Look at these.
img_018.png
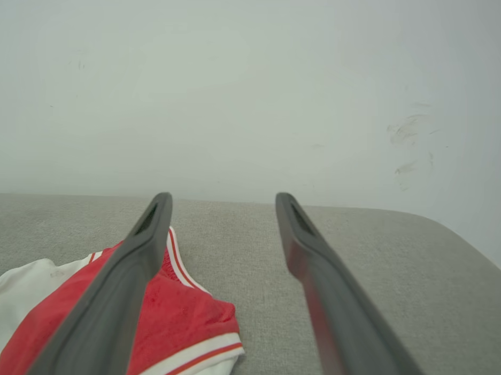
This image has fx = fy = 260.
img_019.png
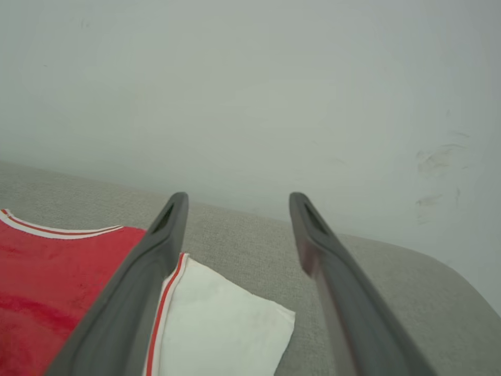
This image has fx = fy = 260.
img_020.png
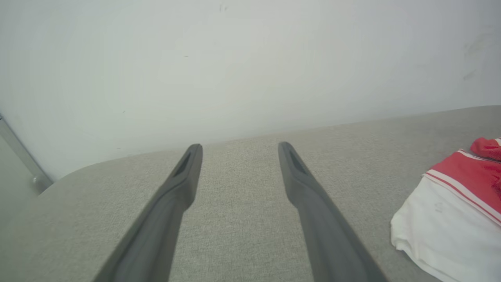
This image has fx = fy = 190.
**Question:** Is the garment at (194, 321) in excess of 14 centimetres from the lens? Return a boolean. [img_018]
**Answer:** True

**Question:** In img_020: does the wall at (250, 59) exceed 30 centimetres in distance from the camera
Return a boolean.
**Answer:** True

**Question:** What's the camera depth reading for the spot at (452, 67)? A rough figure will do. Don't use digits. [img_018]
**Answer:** Fifty-six centimetres

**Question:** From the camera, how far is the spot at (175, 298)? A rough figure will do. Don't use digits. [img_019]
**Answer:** Twenty-four centimetres

